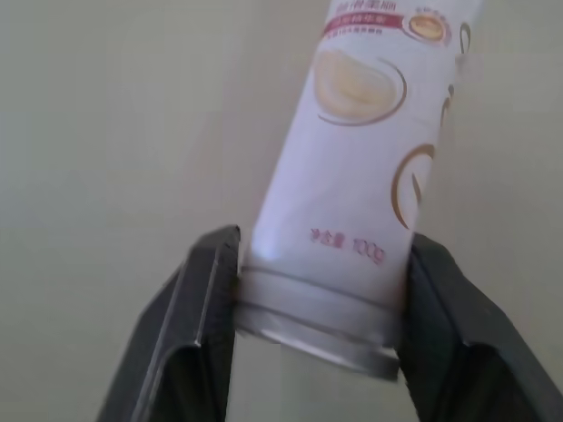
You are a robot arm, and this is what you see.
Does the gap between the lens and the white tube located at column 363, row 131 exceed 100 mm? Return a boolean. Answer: False
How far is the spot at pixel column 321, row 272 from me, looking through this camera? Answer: Approximately 74 mm.
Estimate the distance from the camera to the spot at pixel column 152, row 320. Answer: Approximately 63 mm.
